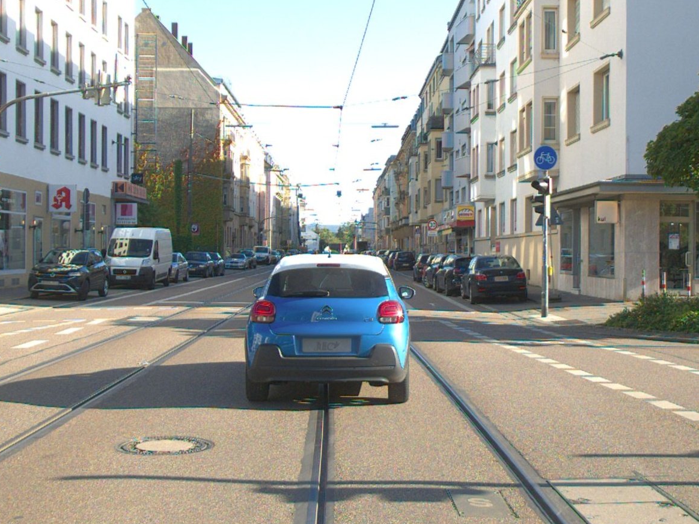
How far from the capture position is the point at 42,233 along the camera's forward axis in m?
38.6

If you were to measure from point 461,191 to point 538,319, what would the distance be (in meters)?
43.3

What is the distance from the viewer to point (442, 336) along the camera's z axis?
718 inches

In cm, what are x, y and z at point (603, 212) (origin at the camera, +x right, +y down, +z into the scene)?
(739, -138, 2802)

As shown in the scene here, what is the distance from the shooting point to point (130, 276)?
129ft

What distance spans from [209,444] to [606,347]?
10474 millimetres

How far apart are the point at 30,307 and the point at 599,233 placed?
17774mm

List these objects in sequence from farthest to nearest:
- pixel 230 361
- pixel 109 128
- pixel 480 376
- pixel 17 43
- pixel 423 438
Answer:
pixel 109 128 > pixel 17 43 > pixel 230 361 > pixel 480 376 > pixel 423 438

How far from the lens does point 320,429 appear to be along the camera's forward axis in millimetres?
8585

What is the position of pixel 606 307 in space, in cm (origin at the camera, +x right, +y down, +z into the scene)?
(691, 118, 2593)

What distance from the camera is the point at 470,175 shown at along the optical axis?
61337 mm

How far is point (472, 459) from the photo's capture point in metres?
7.34

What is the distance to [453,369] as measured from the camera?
42.9 ft

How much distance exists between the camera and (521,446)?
7.82 m

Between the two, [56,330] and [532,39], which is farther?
[532,39]

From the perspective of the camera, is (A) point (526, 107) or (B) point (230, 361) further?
(A) point (526, 107)

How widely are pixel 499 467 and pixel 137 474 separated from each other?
8.51ft

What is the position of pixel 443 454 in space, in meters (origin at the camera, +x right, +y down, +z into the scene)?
(0.72, 1.42, 7.51)

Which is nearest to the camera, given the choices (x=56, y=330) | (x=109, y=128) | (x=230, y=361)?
(x=230, y=361)

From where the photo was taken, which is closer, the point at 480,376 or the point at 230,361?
the point at 480,376

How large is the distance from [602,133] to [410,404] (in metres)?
22.3

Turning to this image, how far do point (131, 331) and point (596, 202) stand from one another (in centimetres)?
1463

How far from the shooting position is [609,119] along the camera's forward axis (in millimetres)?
29135
